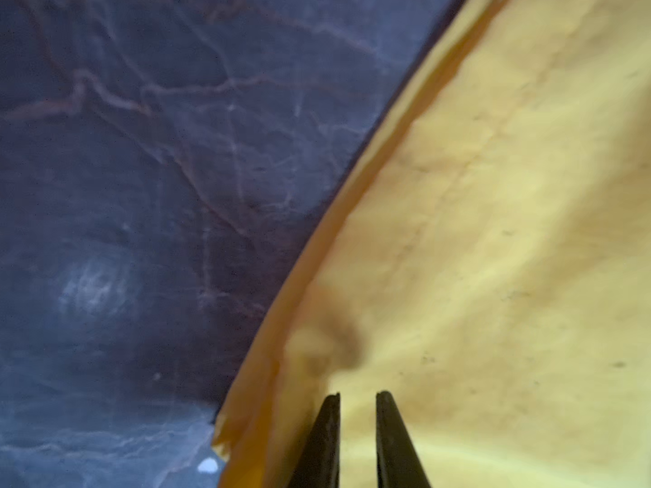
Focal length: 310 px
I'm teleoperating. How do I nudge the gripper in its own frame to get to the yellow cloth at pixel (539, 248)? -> 6.0 cm right, 3.9 cm up and 2.6 cm forward
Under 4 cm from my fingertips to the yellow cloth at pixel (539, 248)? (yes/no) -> no
